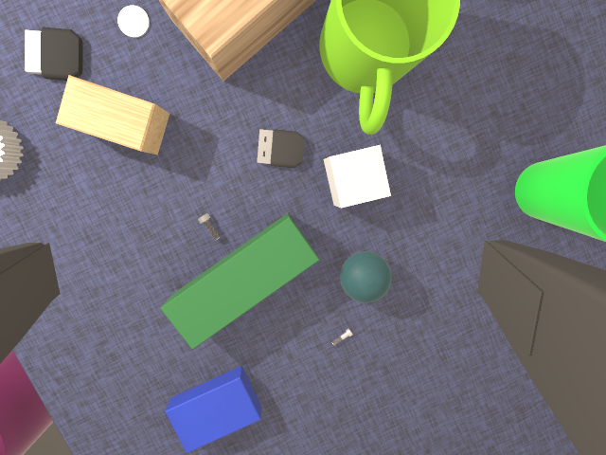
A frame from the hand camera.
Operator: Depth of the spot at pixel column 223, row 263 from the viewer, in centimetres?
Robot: Approximately 31.1 centimetres.
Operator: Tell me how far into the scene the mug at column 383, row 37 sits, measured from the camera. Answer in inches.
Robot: Approximately 13.2 inches.
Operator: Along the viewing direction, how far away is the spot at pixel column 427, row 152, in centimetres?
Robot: 35.1 centimetres from the camera.
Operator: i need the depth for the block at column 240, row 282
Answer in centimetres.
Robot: Close to 31.1 centimetres.
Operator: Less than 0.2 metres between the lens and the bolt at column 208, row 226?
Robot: no
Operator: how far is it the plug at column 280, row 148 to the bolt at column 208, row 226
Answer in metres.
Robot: Looks like 0.083 metres.
